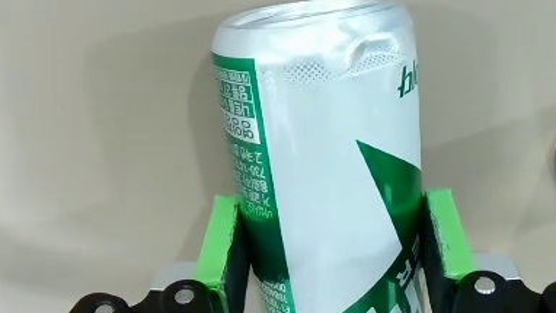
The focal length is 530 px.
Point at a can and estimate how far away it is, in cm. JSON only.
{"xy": [318, 76], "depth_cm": 11.3}
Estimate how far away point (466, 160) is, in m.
0.186
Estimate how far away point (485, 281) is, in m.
0.102
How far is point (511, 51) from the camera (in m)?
0.180
